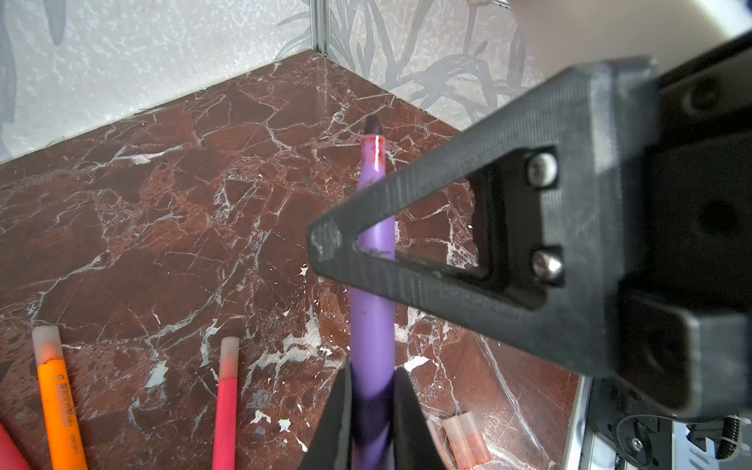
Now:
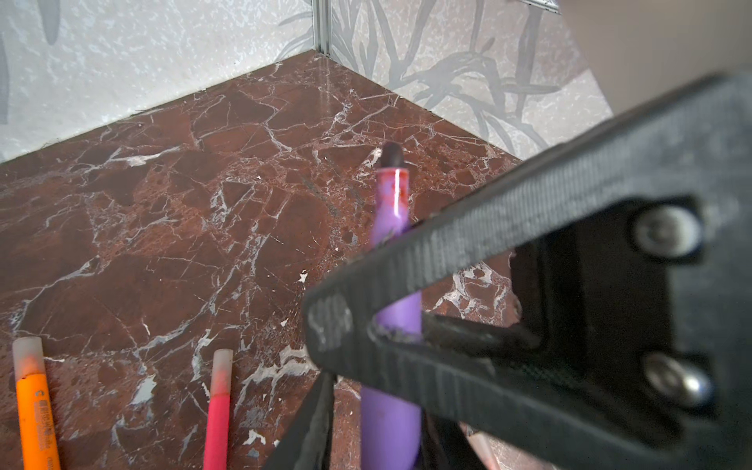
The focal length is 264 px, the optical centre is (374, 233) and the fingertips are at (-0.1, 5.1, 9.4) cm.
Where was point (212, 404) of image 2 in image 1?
[221, 386]
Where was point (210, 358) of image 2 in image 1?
[217, 345]
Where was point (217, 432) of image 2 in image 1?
[227, 410]
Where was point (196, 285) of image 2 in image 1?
[202, 278]
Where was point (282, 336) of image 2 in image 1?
[284, 325]
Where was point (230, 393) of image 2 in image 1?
[237, 376]
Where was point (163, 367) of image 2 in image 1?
[174, 353]
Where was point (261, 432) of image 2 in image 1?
[266, 413]
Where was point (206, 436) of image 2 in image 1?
[217, 414]
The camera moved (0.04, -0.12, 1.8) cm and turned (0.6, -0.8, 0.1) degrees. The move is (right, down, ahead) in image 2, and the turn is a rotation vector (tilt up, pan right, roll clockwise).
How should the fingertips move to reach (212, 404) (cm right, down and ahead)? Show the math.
Match in image 1: (221, 386)
Lens distortion: small
Corrected for the turn = (221, 386) rotated by (-0.6, 0.8, -0.1) degrees = (225, 389)
Disparity in y = 389 − 404 = -15 px
Pixels from centre = 389 − 233 = 156 px
Depth = (focal length × move down − pixels from centre × move ahead) ÷ disparity = (264 × (-0.12) − 156 × 1.8) ÷ (-15) = (-31.68 − 280.8) ÷ (-15) = -312.48 ÷ (-15) = 20.8 cm
Right of the camera ≈ -12.8 cm
Down from the camera ≈ 12.5 cm
Offset = (right, down, depth) − fingertips = (-12.8, 12.5, 20.8) − (-0.1, 5.1, 9.4) = (-12.7, 7.4, 11.4) cm
Between the fingers? no
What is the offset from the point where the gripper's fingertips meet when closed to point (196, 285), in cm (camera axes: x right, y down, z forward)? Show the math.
Match in image 1: (202, 278)
Lens distortion: small
Corrected for the turn = (202, 278) rotated by (-0.6, 0.8, -0.1) degrees = (207, 281)
Disparity in x = 207 − 196 = 11 px
Pixels from centre = 207 − 374 = -167 px
Depth = (focal length × move right − pixels from centre × move ahead) ÷ disparity = (264 × 0.04 − (-167) × 1.8) ÷ 11 = (10.56 − (-300.6)) ÷ 11 = 311.16 ÷ 11 = 28.3 cm
Right of the camera ≈ -19.1 cm
Down from the camera ≈ 5.2 cm
Offset = (right, down, depth) − fingertips = (-19.1, 5.2, 28.3) − (-0.1, 5.1, 9.4) = (-19.0, 0.1, 18.9) cm
Between the fingers? no
